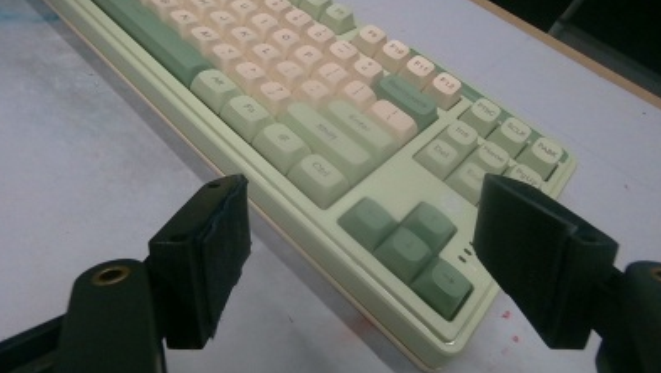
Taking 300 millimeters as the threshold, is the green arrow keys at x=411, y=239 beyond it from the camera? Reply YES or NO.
NO
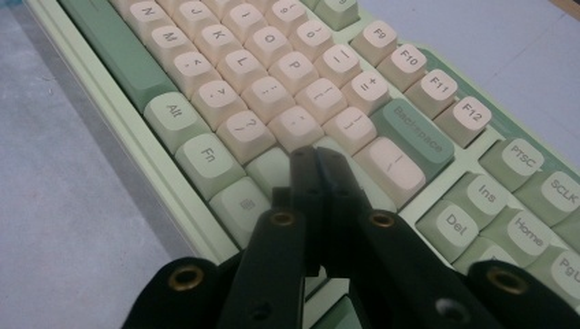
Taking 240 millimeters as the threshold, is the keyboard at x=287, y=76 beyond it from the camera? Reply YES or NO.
NO
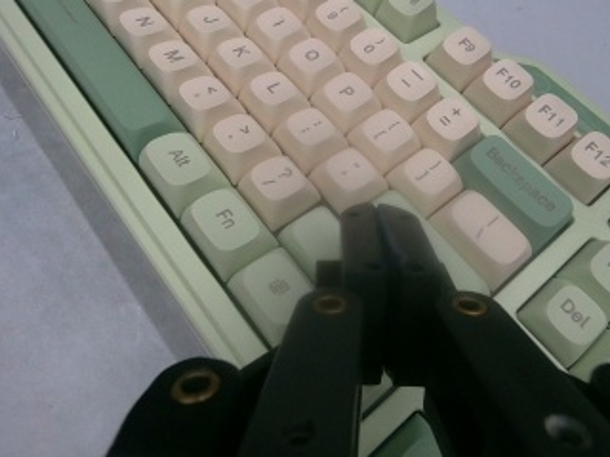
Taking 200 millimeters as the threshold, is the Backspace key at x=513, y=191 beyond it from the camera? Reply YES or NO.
NO
